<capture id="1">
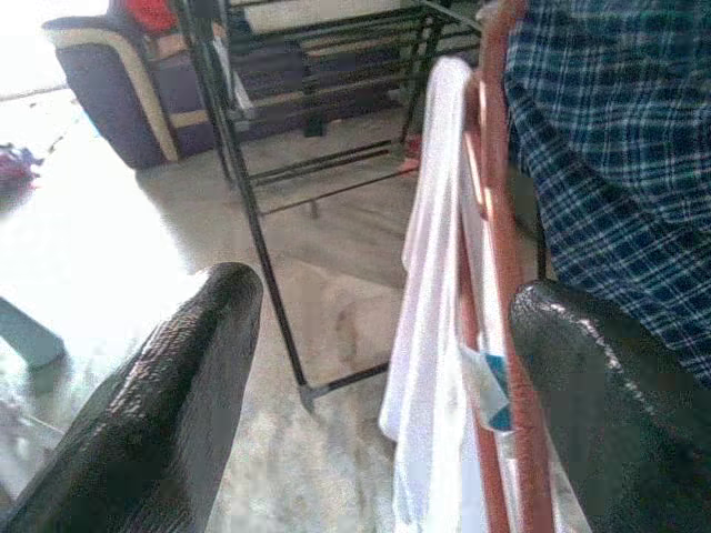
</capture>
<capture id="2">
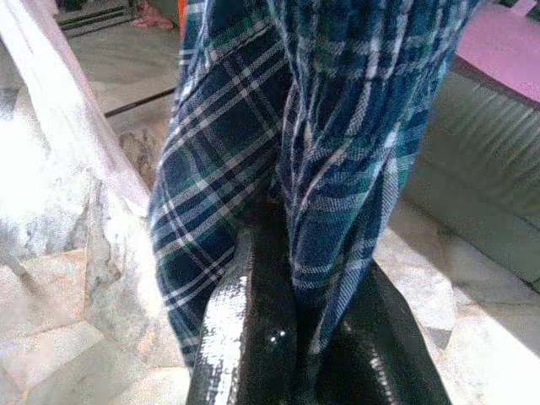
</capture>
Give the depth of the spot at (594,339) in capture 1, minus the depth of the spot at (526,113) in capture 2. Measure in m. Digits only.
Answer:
-0.515
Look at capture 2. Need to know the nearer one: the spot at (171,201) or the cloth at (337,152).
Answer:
cloth at (337,152)
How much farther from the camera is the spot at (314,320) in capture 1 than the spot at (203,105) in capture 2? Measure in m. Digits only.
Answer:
0.917
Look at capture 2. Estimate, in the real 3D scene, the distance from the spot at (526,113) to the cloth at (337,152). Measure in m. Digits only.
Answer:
0.695
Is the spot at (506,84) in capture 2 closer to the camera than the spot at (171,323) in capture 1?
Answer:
Nope
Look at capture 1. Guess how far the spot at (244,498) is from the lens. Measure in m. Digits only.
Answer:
0.750
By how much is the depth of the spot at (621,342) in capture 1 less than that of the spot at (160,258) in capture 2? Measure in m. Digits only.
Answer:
0.039
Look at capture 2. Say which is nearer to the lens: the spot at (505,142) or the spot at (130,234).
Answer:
spot at (505,142)
